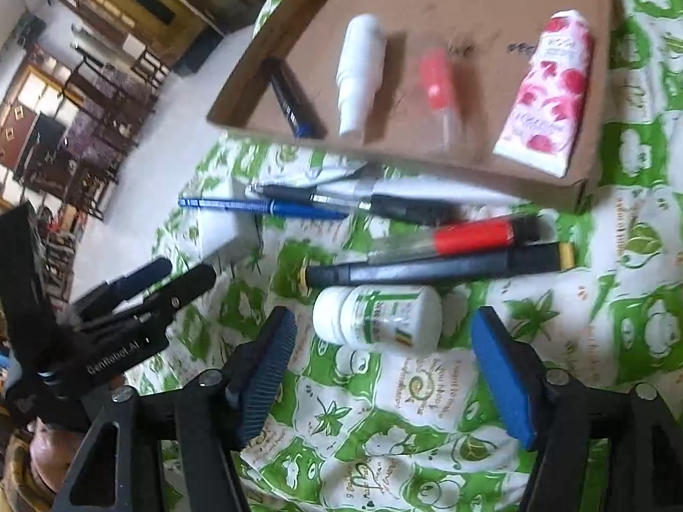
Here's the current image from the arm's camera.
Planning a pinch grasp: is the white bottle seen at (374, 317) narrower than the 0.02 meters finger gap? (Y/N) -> N
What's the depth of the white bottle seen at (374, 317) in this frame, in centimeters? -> ~14.6 centimeters
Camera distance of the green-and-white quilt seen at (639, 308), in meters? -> ~0.107 meters
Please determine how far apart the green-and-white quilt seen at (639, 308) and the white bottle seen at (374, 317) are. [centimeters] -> ~12.2 centimeters
